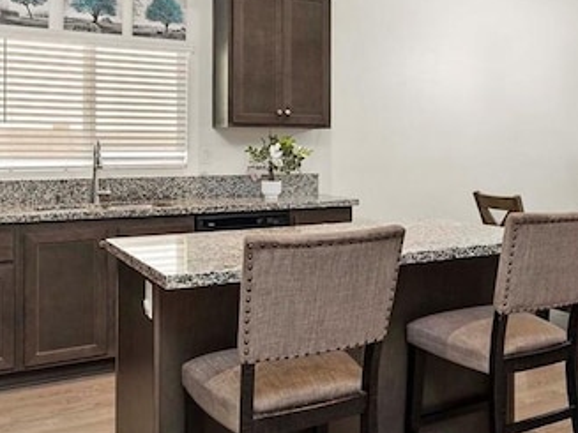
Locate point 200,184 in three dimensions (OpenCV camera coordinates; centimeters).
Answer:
(-57, -21, 497)

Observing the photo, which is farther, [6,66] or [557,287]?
[6,66]

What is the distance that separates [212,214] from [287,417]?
247 centimetres

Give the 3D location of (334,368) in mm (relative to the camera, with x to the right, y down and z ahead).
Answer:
(133, 436, 2103)

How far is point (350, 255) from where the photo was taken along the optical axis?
188 centimetres

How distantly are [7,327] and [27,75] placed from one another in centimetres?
152

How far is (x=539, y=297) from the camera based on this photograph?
2329 millimetres

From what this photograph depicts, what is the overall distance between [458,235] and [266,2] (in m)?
2.64

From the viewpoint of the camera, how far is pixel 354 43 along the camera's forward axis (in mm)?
5545

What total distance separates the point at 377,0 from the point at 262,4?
1.21 m

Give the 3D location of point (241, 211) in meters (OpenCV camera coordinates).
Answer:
(-0.27, -0.03, 4.41)

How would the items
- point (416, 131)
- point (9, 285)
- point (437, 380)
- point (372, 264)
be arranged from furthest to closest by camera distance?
point (416, 131), point (9, 285), point (437, 380), point (372, 264)

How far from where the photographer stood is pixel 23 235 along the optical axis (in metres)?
3.91

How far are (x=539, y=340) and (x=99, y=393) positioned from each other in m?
2.37

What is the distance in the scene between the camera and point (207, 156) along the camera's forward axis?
502cm

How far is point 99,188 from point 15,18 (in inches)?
41.9

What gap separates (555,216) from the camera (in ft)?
7.55

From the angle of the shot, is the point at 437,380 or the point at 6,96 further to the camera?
the point at 6,96

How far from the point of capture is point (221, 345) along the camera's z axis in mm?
2369

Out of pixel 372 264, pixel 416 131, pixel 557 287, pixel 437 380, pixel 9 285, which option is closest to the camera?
pixel 372 264

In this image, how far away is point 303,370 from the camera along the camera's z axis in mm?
2079

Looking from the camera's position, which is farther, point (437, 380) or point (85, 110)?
point (85, 110)

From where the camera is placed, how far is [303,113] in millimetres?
4971
